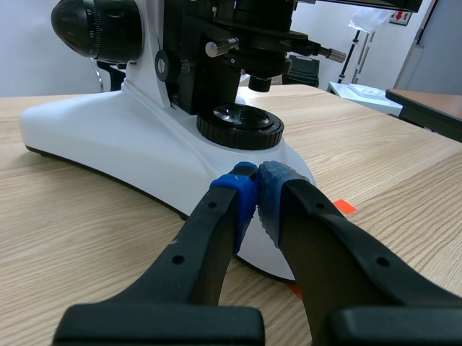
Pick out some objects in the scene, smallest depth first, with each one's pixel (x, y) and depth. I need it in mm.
brown table: [70, 234]; 199 mm
white microscope: [176, 125]; 211 mm
orange tape: [346, 208]; 284 mm
brown table: [442, 114]; 732 mm
black chair: [117, 76]; 1100 mm

